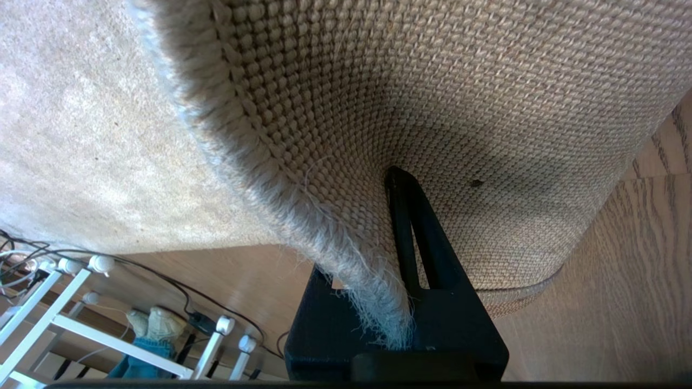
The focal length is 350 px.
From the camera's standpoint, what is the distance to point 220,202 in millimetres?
480

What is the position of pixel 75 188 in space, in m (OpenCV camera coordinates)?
(-0.465, -0.021, 0.594)

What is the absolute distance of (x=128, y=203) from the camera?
1.893 feet

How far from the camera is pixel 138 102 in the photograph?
14.22 inches

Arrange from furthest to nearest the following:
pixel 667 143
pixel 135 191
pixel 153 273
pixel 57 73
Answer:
pixel 153 273
pixel 135 191
pixel 57 73
pixel 667 143

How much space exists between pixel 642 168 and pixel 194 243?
636mm

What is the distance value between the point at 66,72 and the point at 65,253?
883 millimetres

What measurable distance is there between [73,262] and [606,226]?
1245 mm

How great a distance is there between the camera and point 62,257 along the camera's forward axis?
101.2cm

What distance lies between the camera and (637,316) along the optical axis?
1.457ft

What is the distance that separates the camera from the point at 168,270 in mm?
948

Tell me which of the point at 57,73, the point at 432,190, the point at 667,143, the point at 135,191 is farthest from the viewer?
the point at 135,191

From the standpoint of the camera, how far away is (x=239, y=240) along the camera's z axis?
56.7cm

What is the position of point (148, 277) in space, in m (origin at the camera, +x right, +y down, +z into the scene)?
(-0.608, 0.234, 1.063)

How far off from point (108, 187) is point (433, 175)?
0.578 metres

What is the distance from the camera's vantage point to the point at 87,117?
40.8 centimetres

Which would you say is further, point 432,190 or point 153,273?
point 153,273

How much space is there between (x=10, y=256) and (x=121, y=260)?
0.529 m

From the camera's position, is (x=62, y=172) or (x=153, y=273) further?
(x=153, y=273)

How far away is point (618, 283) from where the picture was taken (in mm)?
406

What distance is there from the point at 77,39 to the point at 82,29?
0.057ft

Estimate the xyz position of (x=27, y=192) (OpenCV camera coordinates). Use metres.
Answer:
(-0.633, -0.017, 0.687)

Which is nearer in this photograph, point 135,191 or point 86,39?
point 86,39
